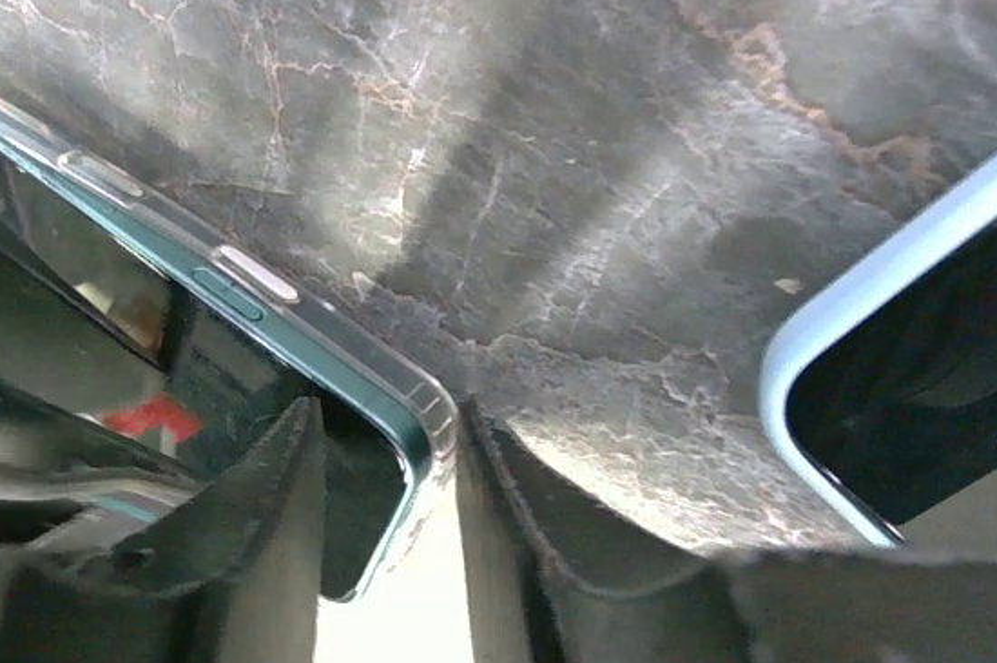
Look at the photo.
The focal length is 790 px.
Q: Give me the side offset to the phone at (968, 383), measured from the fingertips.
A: Right by 7.2 cm
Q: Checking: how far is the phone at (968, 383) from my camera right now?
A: 9.6 cm
